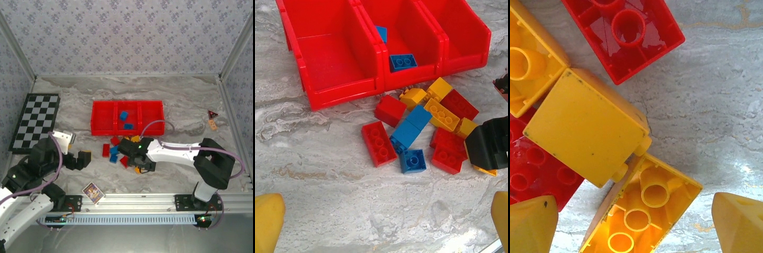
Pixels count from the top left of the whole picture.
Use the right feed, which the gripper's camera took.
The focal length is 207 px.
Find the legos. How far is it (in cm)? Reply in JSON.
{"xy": [587, 126], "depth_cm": 7.8}
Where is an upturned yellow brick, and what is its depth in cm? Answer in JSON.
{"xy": [645, 203], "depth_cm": 9.6}
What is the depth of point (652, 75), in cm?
10.3
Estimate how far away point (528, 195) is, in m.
0.098
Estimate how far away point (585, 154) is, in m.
0.081
